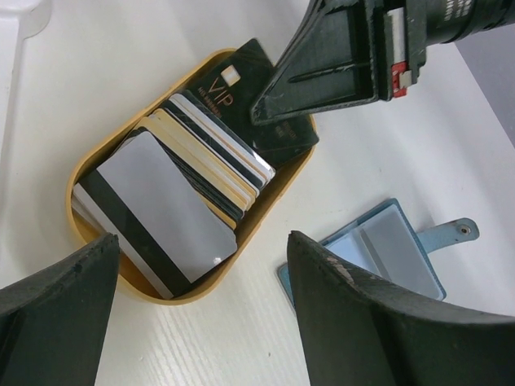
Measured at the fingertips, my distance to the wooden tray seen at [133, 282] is 7.0 centimetres.
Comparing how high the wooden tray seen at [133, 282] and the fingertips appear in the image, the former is lower.
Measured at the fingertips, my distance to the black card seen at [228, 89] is 12.9 centimetres.
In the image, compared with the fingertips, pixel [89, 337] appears lower.
